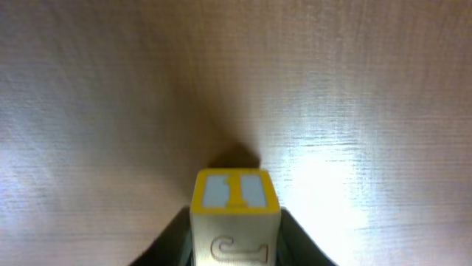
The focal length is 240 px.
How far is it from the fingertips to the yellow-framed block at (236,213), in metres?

0.023 metres

